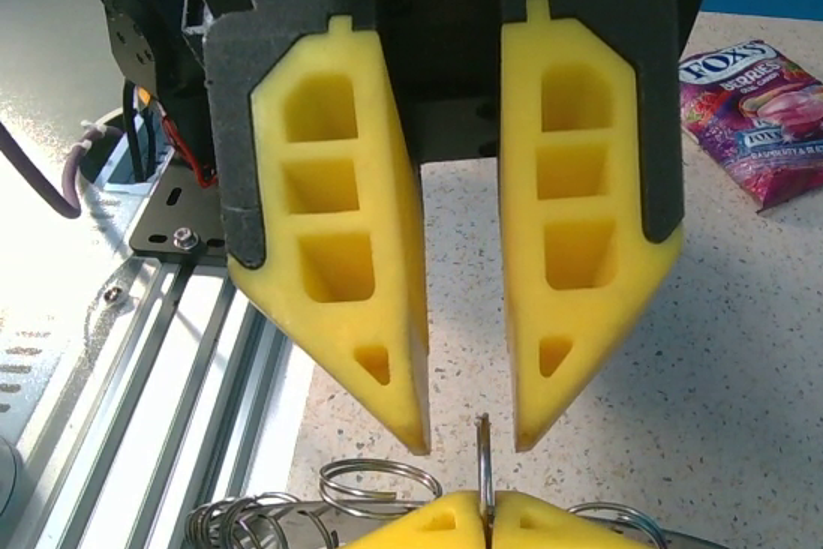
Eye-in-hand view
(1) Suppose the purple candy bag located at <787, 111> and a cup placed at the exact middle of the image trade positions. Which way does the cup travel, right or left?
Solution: right
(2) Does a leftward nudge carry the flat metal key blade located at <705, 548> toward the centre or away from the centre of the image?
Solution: toward the centre
